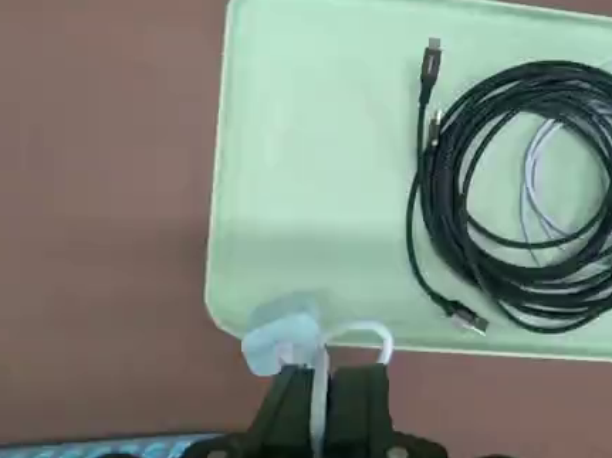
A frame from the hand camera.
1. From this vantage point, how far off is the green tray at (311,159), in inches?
The green tray at (311,159) sits about 16.1 in away.
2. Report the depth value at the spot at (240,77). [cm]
The spot at (240,77) sits about 40.4 cm away.
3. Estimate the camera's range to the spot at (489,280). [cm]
Close to 40.4 cm.
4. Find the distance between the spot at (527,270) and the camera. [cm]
Approximately 40.4 cm.
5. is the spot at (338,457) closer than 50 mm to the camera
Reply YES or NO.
NO.
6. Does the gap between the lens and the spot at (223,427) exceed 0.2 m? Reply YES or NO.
YES.
